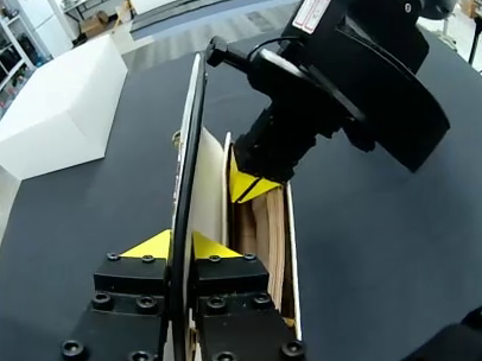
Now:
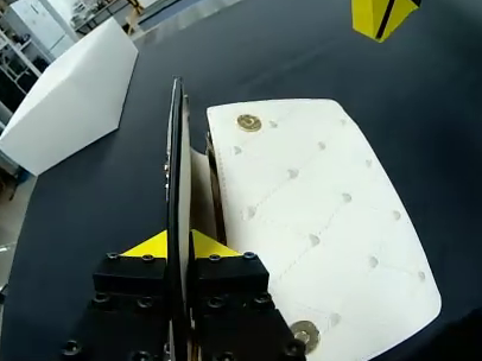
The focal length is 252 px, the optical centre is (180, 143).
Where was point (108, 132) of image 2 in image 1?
[94, 159]
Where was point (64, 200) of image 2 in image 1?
[50, 215]
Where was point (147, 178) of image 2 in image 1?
[130, 216]
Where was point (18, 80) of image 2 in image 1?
[0, 55]
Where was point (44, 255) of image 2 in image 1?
[31, 264]
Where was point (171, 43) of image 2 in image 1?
[161, 72]
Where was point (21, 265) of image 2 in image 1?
[7, 267]
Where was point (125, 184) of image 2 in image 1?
[109, 216]
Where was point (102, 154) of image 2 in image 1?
[88, 180]
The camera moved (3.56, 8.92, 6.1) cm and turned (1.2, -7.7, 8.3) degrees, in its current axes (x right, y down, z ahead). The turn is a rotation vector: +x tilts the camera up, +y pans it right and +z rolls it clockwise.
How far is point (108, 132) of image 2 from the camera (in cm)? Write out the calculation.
In image 1: (94, 159)
Lens distortion: small
Corrected for the turn = (94, 159) rotated by (-1.2, 7.7, -8.3) degrees = (134, 173)
Shift in y = 173 − 132 = 41 px
Pixels from centre = 173 − 143 = 30 px
Depth = (focal length × move down − pixels from centre × move ahead) / shift = (252 × 8.92 − 30 × 6.1) / 41 = (2247.84 − 183) / 41 = 2064.84 / 41 = 50.4 cm
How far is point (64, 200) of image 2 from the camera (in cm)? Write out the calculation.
In image 1: (50, 215)
Lens distortion: too large to triangulate
Depth ≈ 44.3 cm
